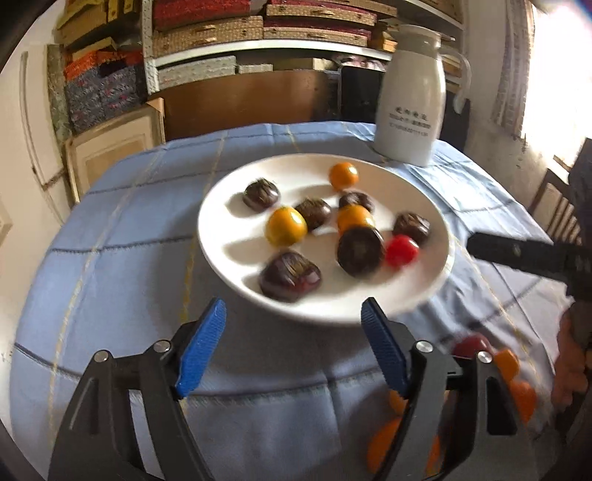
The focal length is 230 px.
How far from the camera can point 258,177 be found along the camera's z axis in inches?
10.97

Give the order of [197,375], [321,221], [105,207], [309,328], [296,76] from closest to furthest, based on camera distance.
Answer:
[197,375]
[309,328]
[321,221]
[105,207]
[296,76]

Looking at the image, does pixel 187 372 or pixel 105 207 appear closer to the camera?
pixel 187 372

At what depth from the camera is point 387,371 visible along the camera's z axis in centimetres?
7.4

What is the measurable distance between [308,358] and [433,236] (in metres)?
0.17

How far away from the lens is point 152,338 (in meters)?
0.15

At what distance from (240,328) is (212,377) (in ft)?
0.15

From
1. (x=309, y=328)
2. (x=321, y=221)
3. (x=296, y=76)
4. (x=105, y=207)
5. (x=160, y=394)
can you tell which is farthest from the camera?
(x=296, y=76)

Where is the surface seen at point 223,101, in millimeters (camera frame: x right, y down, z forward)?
(-327, -668, 884)

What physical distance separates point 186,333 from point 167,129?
1.14m

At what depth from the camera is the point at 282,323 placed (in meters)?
0.17

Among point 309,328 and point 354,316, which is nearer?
point 354,316

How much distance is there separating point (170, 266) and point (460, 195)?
0.45 metres

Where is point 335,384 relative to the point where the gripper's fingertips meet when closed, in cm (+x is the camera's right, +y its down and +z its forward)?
(2.9, 6.1, 0.1)

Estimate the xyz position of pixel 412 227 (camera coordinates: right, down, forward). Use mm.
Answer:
(118, -16, 203)

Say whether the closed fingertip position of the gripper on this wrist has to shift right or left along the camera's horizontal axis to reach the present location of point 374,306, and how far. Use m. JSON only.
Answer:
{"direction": "right", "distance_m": 0.039}

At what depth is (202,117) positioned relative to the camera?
2.957 feet

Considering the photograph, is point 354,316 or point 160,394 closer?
point 160,394

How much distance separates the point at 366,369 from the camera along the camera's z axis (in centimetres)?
13.8

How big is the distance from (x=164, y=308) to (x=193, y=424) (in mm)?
103

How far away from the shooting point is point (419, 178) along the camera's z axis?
342mm

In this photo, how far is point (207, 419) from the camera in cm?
10.9

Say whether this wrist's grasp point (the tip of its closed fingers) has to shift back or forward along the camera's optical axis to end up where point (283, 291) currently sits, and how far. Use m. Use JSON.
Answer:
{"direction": "forward", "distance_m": 0.024}

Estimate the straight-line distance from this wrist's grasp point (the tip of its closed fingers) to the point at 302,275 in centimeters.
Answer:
3.3

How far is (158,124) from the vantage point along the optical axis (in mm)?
820

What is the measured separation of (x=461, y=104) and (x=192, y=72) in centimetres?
110.0

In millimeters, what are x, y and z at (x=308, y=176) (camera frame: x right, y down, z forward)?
(21, -93, 305)
